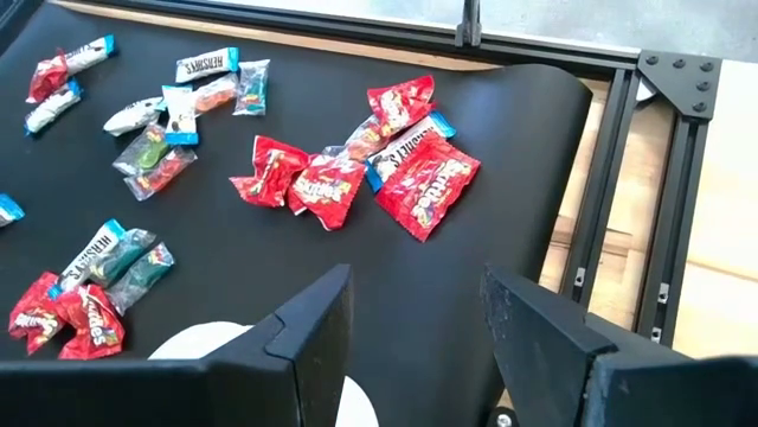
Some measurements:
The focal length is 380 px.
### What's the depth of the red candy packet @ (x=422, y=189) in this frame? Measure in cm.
Around 33.5cm.

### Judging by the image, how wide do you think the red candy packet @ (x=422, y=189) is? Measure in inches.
Around 3.2in.

